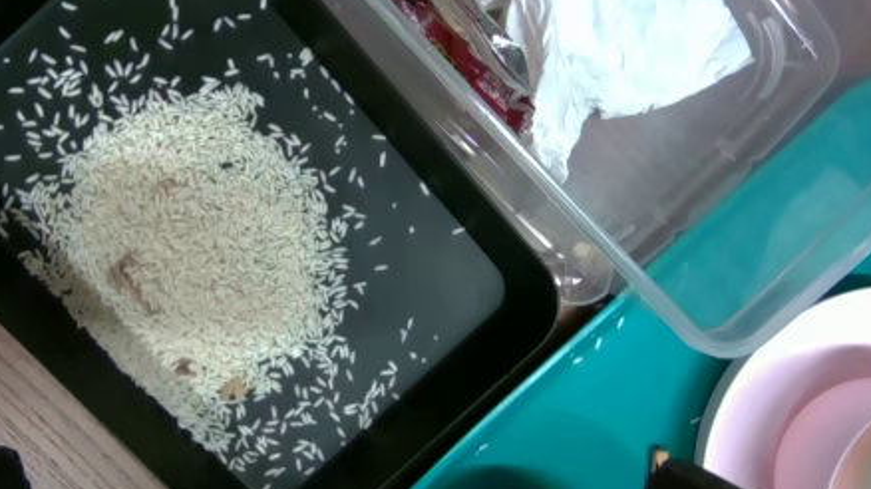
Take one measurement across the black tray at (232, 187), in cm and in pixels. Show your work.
True span ≈ 20.3 cm
Edge pixels: (42, 359), (370, 64)
Span in the image = sqrt((370 - 42)^2 + (359 - 64)^2) = 441 px
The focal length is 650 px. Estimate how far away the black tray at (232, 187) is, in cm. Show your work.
Depth = focal length * true span / span in the image = 650 * 20.3 / 441 = 29.9 cm
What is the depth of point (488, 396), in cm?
32.9
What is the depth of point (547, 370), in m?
0.325
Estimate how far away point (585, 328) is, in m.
0.321
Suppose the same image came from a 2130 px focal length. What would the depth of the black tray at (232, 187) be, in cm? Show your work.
Depth = focal length * true span / span in the image = 2130 * 20.3 / 441 = 98.0 cm
